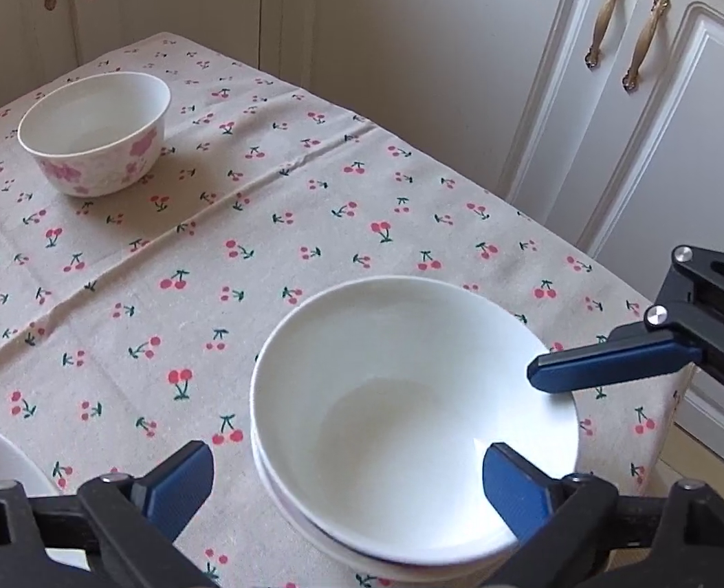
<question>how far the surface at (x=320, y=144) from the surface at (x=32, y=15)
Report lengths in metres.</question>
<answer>about 0.531 m</answer>
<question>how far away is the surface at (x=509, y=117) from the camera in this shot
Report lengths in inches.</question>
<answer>about 27.6 in</answer>
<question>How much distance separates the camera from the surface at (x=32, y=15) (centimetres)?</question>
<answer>about 52.3 cm</answer>
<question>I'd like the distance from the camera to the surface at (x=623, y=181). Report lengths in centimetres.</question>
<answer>about 62.1 cm</answer>
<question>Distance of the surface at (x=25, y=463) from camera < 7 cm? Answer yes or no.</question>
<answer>no</answer>
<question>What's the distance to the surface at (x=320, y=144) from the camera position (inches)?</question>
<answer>about 14.3 in</answer>
